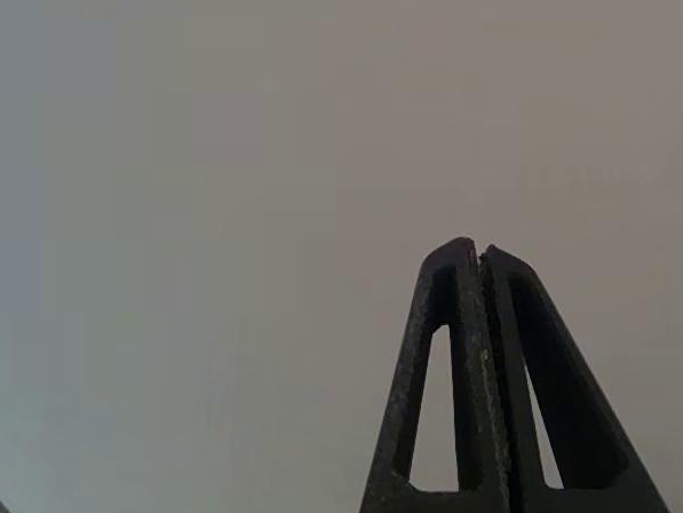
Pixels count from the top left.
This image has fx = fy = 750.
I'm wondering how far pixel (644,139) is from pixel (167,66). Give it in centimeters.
31.2
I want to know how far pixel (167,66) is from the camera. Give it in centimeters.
48.6
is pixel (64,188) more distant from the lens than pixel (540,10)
Yes.
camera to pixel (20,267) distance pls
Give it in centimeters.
60.6
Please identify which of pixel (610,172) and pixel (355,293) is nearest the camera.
pixel (610,172)
